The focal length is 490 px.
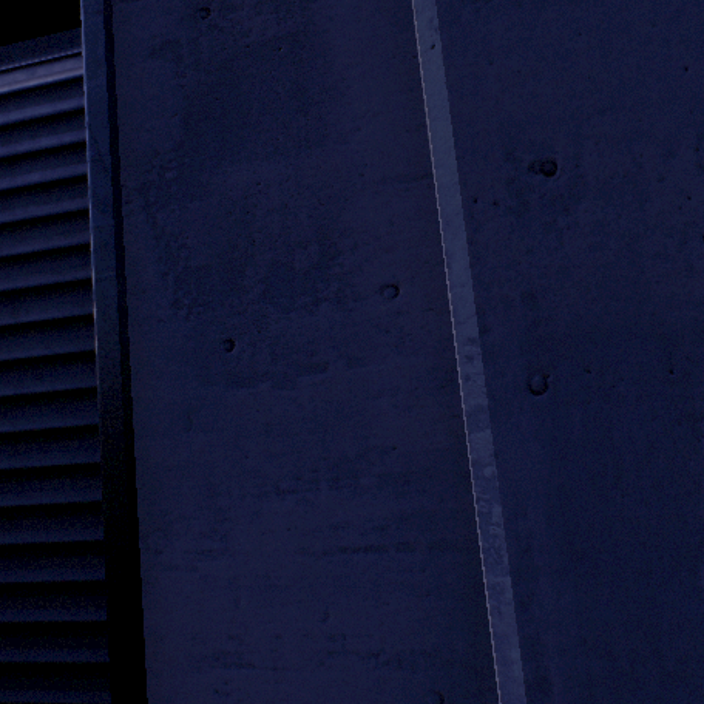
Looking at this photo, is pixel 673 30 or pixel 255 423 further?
pixel 255 423

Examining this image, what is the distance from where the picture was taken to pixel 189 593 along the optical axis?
1.46 m

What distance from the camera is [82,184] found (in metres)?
1.86

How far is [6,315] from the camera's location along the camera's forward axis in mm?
1914

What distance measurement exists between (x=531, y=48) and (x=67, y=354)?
1.82m

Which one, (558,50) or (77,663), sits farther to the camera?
(77,663)

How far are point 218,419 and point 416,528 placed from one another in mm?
623

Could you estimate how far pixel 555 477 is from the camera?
3.55ft

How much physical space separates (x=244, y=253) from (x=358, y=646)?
43.7 inches

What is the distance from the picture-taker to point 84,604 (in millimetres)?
1841

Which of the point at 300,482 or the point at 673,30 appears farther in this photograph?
the point at 300,482

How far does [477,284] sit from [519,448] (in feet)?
1.21

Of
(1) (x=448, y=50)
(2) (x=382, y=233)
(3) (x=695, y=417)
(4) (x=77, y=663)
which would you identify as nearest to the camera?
(3) (x=695, y=417)

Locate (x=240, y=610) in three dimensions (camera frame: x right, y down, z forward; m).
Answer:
(-0.31, 0.70, 1.43)

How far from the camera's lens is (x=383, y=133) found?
1.36m

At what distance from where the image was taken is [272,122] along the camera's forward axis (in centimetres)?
142

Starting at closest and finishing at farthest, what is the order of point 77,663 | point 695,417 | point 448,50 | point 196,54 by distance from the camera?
point 695,417
point 448,50
point 196,54
point 77,663

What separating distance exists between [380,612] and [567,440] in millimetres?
684

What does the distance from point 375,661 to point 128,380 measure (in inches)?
40.5

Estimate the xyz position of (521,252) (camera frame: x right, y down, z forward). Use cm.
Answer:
(38, -23, 109)

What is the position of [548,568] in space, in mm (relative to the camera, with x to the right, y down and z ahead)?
(413, 450, 1085)

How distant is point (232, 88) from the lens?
1.44 m

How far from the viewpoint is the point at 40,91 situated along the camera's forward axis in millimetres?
1898
